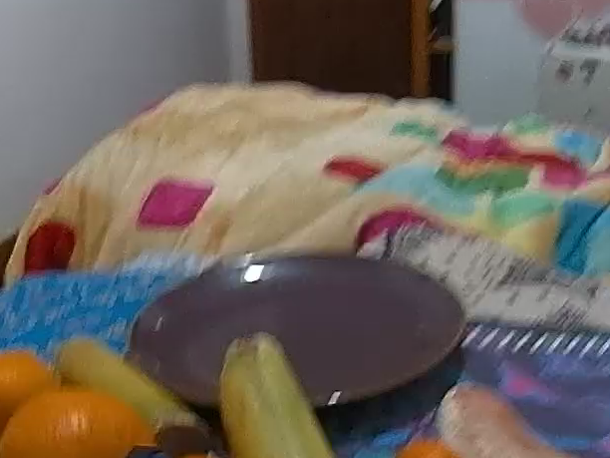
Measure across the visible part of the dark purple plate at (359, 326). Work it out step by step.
True span: about 19.0 cm
Edges: (131, 333), (462, 328)
Span in the image = sqrt((462 - 131)^2 + (333 - 328)^2) = 331 px
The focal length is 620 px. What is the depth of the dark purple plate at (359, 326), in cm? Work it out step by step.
Depth = focal length * true span / span in the image = 620 * 19.0 / 331 = 35.6 cm
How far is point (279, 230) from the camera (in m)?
0.654
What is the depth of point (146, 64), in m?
2.045
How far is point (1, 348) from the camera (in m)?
0.356
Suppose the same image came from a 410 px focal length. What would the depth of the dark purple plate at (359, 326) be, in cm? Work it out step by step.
Depth = focal length * true span / span in the image = 410 * 19.0 / 331 = 23.5 cm
